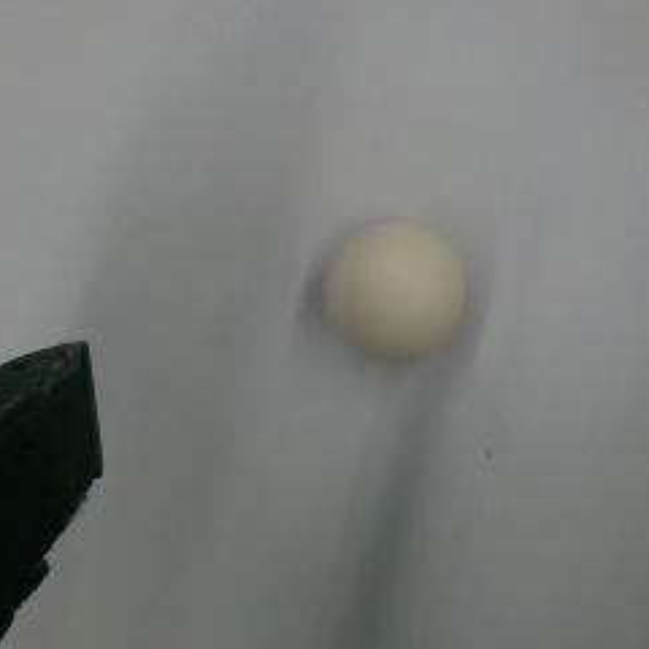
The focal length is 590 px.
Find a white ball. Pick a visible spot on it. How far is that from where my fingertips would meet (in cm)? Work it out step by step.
Where the fingertips would meet: at (382, 363), depth ≈ 11.4 cm
White ball: at (393, 279), depth ≈ 15.7 cm
Forward = object depth − fingertip depth = 15.7 − 11.4 = 4.3 cm
Right of the fingertips ≈ 0.7 cm
Down from the fingertips ≈ -1.9 cm
Straight-line distance = √(forward² + right² + down²) = √(4.3² + 0.7² + (-1.9)²) = 4.8 cm
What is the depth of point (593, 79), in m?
0.195
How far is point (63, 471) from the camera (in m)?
0.077
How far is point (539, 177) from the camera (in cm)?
19.4
